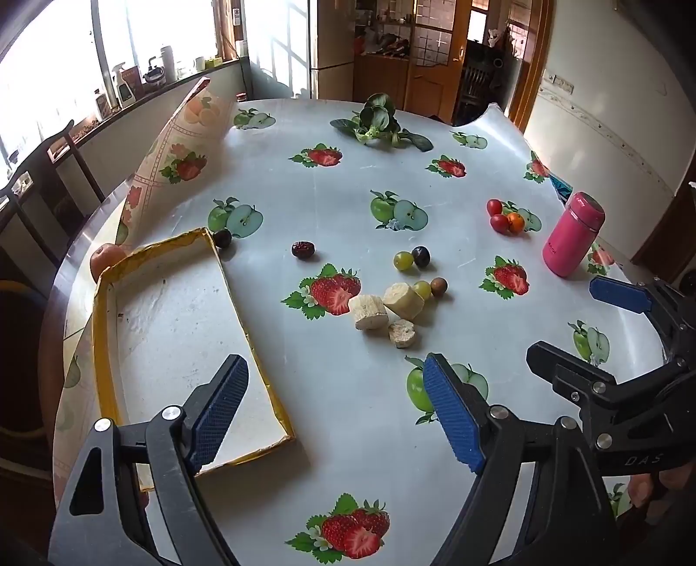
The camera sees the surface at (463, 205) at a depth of 414 mm.
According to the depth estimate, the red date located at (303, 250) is 342 mm from the camera.
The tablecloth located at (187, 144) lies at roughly 419 mm from the camera.
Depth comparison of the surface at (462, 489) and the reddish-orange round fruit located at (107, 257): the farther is the reddish-orange round fruit located at (107, 257).
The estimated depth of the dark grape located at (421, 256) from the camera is 335 mm.
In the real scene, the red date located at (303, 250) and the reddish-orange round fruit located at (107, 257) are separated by 299 mm, point to point.
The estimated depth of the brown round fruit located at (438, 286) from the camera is 307 mm.
